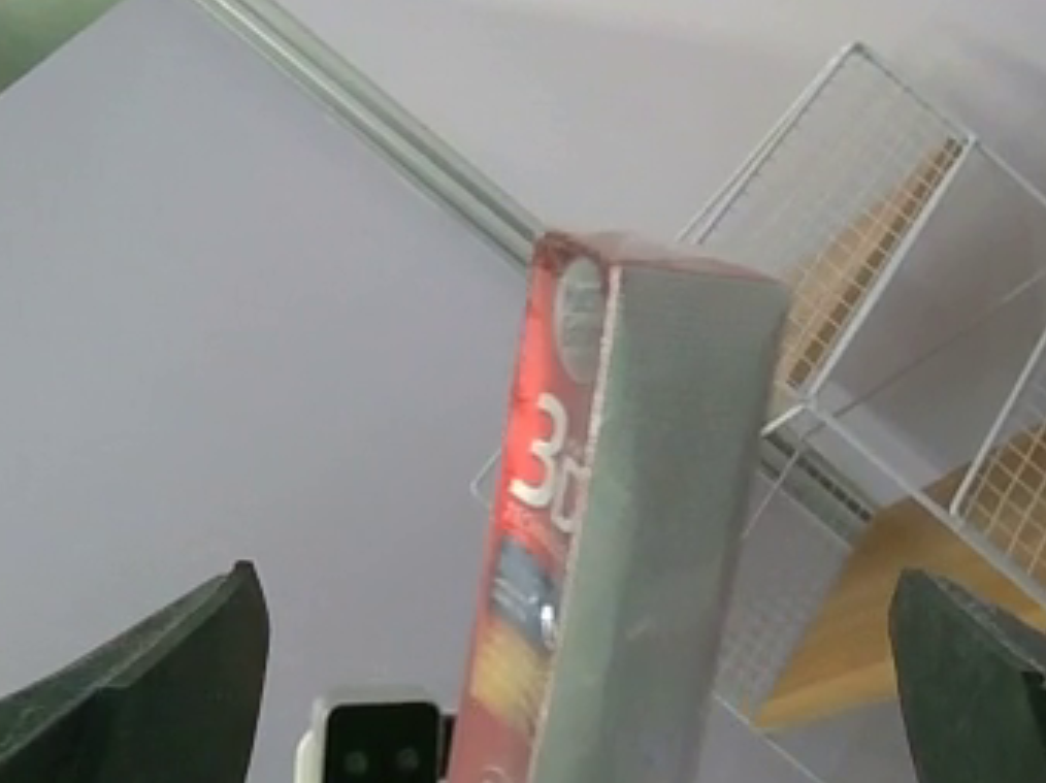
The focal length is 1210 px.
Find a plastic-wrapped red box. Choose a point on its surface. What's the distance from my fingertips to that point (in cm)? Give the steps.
Where the fingertips would meet: at (579, 602), depth: about 14.9 cm
Plastic-wrapped red box: at (651, 345), depth: about 24.5 cm
Ahead = object depth - fingertip depth = 24.5 - 14.9 = 9.6 cm
Right of the fingertips: about 1.3 cm
Down from the fingertips: about -3.9 cm
Straight-line distance = sqrt(ahead^2 + right^2 + down^2) = sqrt(9.6^2 + 1.3^2 + (-3.9)^2) = 10.4 cm
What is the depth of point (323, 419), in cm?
87.0
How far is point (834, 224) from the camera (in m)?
0.756
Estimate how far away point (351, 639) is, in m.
0.830
